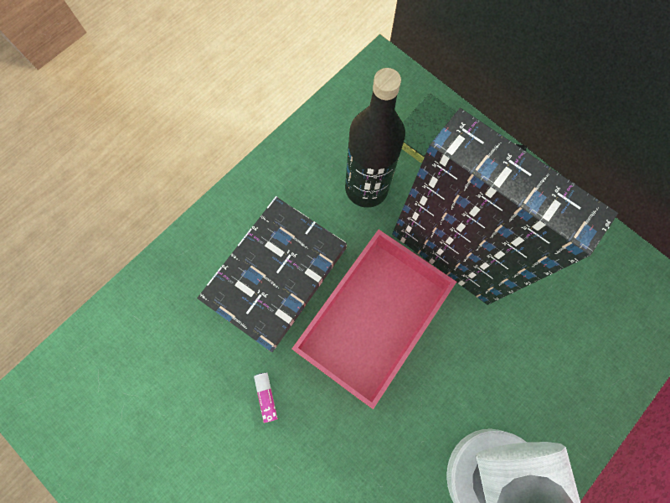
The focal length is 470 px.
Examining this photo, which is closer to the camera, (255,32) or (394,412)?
(394,412)

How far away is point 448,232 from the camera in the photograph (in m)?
0.633

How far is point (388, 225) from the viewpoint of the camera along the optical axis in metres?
0.794

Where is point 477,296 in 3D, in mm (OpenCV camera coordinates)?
(231, 72, 755)

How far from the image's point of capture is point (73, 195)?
1.469 metres

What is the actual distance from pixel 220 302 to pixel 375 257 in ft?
0.850

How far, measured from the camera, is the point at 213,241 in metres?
0.783

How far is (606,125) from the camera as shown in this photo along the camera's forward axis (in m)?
0.747

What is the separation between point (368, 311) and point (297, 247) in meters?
0.154

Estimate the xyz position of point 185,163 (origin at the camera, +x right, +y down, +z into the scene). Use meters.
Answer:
(-0.481, -0.282, 1.502)

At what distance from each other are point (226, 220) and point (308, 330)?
0.811 feet

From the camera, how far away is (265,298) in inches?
28.54

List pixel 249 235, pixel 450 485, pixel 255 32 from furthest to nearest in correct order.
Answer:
1. pixel 255 32
2. pixel 249 235
3. pixel 450 485

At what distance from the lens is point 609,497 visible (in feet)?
2.565

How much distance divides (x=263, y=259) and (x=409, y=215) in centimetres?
24.1

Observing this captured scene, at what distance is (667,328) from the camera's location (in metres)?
0.753

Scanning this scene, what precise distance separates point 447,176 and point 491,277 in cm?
21.1

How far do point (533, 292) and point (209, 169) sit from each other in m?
1.084

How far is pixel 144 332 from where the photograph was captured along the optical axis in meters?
0.742

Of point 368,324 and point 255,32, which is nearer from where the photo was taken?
point 368,324

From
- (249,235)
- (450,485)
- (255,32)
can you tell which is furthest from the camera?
(255,32)

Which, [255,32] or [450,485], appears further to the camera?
[255,32]

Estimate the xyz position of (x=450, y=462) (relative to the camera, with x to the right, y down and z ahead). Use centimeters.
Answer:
(16.9, 30.9, 68.4)
